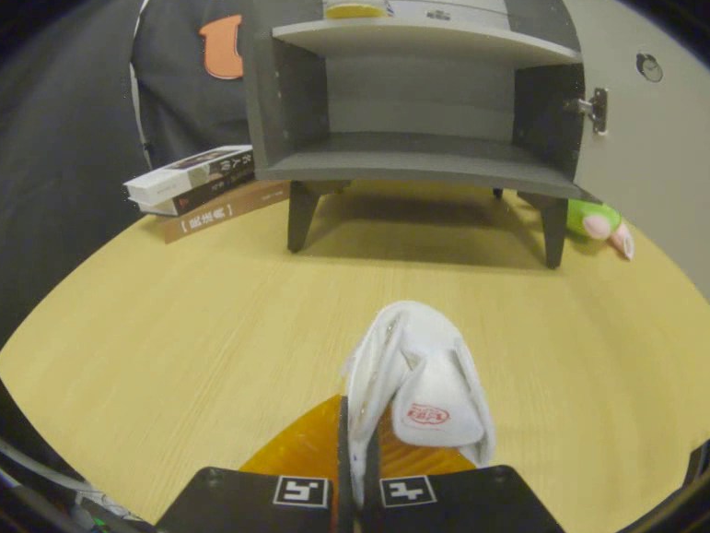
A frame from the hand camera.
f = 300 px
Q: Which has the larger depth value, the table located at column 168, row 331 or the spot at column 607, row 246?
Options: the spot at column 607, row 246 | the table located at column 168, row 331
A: the spot at column 607, row 246
